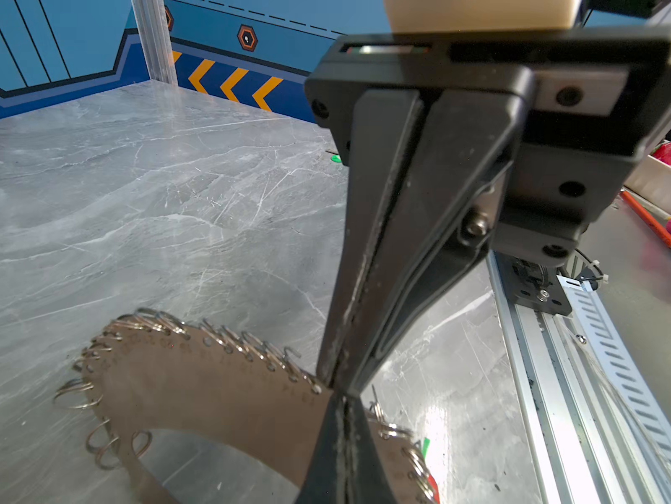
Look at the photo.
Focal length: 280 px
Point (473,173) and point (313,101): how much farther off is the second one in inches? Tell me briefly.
by 1.5 inches
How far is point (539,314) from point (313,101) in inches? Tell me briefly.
13.1 inches
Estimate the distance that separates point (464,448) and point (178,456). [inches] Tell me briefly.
Around 7.3 inches.
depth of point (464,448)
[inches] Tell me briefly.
Somewhere near 7.8 inches.
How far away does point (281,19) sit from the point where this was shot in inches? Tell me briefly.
Around 22.2 inches.
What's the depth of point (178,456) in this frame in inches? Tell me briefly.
Depth: 6.9 inches.
